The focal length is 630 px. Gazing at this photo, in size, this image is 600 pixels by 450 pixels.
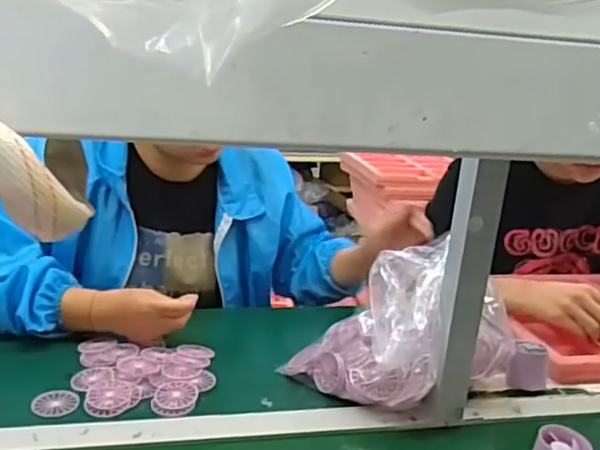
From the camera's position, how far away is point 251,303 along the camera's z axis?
3.679ft

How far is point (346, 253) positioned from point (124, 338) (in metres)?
0.399

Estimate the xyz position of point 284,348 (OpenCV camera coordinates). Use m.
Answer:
(-0.029, 0.227, 1.165)

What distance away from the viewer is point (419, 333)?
73.9cm

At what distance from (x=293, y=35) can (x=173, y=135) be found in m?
0.049

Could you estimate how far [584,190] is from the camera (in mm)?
1156

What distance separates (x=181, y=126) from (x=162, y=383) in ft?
2.117

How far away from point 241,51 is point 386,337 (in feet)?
2.079

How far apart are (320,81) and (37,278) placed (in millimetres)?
774

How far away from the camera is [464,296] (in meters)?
0.717

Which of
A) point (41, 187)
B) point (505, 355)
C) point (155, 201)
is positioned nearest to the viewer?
point (41, 187)

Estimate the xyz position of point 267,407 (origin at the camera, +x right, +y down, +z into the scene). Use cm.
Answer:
(-3.9, 22.3, 77.6)

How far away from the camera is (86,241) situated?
0.980 metres

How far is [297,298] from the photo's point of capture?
1156 mm

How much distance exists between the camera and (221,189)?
104.4cm

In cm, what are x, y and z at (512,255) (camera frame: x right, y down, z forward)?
(40.7, 5.8, 121.0)

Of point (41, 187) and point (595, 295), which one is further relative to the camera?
point (595, 295)

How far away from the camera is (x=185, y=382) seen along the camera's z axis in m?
0.790

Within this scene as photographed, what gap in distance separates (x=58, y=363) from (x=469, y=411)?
52.8 centimetres

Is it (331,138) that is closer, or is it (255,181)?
(331,138)

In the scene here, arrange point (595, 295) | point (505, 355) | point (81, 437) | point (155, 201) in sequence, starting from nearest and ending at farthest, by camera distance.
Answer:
point (81, 437) < point (505, 355) < point (595, 295) < point (155, 201)

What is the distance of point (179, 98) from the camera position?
0.194 meters

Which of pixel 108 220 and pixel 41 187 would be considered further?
pixel 108 220
